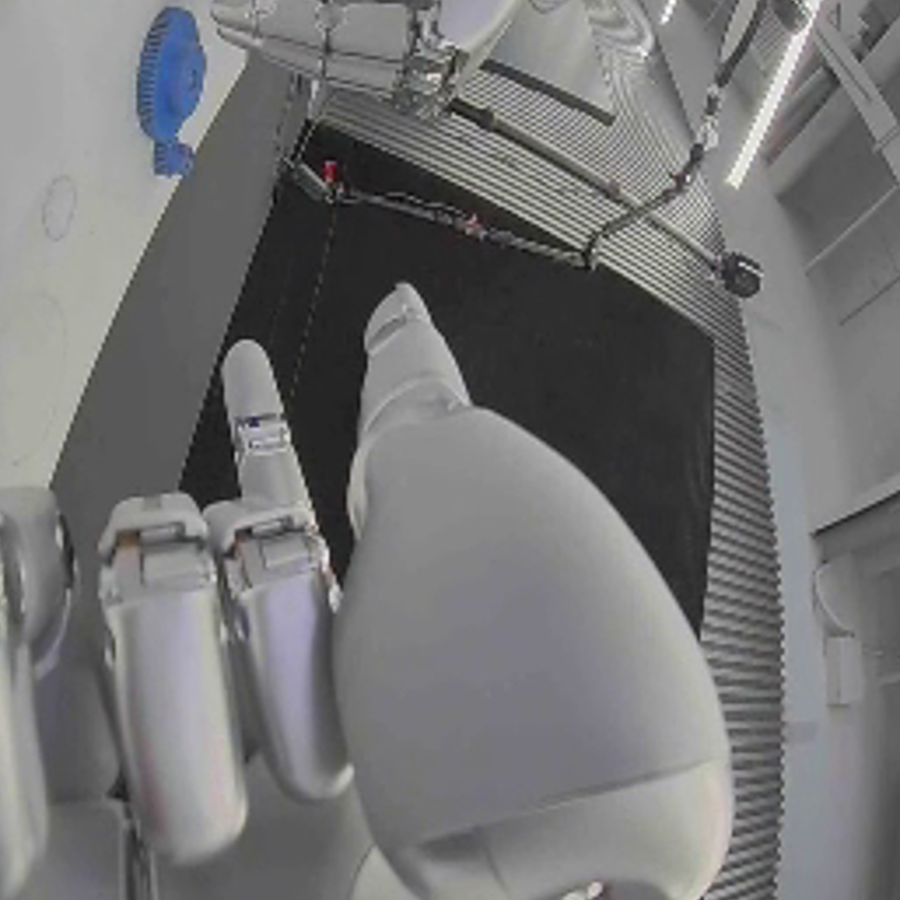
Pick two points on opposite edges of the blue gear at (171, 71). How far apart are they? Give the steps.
Real size ≈ 6.0 cm
Endpoints: (171, 8), (171, 138)
Apparent size = 138 − 8 = 130 px
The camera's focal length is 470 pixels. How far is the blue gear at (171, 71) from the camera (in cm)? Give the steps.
Depth = focal length × real size ÷ apparent size = 470 × 6.0 ÷ 130 = 21.7 cm
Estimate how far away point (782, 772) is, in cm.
91.0
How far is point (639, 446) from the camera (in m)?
0.97
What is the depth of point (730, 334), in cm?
117.2
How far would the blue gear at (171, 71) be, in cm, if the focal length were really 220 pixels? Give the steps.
Depth = focal length × real size ÷ apparent size = 220 × 6.0 ÷ 130 = 10.2 cm
